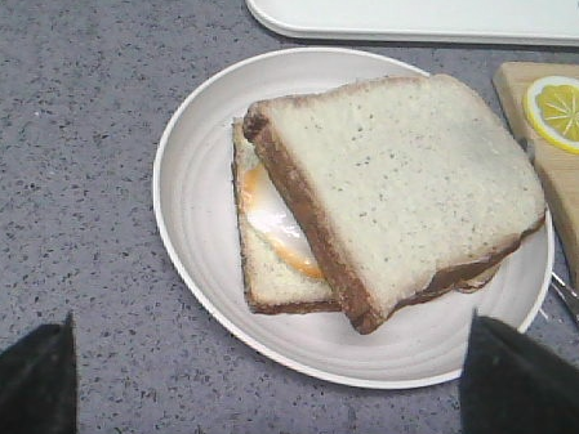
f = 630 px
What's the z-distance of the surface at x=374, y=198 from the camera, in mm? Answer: 276 mm.
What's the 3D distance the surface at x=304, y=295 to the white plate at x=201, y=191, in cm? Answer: 8.0 cm.
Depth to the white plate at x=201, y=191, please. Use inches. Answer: 12.7 in.
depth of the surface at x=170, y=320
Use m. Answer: 0.286 m.
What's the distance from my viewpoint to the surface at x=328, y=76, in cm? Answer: 37.0 cm.
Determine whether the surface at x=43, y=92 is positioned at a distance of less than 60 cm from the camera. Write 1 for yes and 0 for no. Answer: 1
